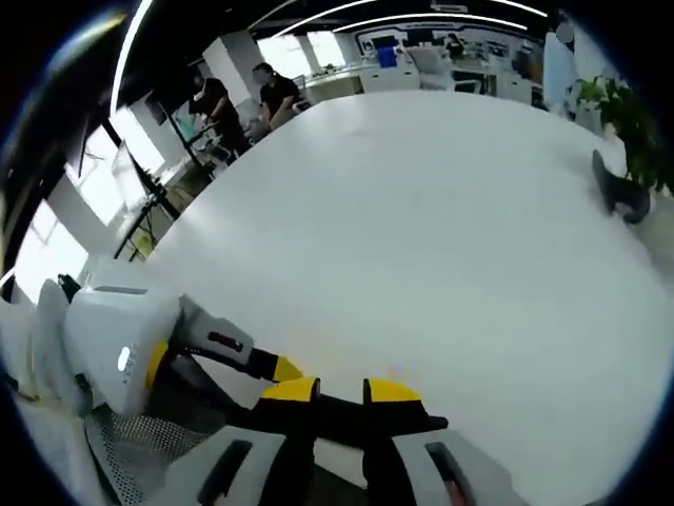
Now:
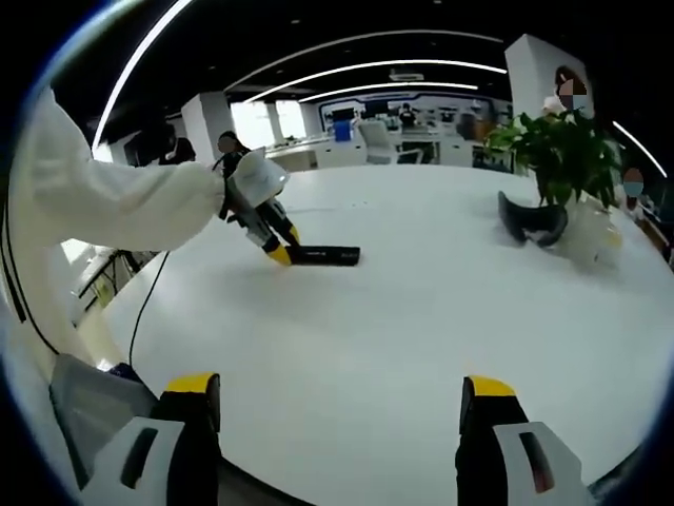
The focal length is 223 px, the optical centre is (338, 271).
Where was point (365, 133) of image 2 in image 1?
[416, 59]
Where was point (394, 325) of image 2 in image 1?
[516, 291]
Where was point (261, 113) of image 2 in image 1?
[293, 45]
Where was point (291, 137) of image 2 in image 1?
[329, 65]
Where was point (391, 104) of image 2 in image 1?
[435, 34]
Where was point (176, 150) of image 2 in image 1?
[205, 89]
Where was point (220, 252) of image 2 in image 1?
[276, 185]
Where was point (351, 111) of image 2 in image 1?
[392, 38]
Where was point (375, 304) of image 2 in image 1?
[493, 260]
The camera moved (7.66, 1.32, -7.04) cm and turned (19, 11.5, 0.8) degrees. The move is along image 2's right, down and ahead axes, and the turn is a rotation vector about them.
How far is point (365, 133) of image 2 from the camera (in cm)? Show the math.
Match in image 1: (416, 59)
Lens distortion: too large to triangulate
Depth: about 180.8 cm
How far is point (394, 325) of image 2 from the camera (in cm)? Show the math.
Match in image 1: (516, 291)
Lens distortion: too large to triangulate
Depth: about 25.8 cm
